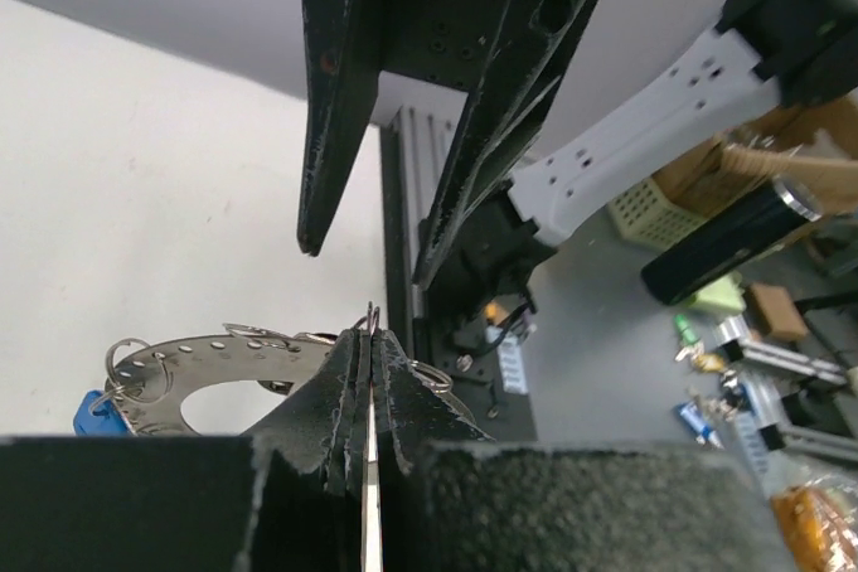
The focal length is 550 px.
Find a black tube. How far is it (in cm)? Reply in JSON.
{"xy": [776, 207], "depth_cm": 64.3}
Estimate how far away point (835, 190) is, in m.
0.729
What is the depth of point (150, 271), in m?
0.457
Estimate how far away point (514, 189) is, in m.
0.481
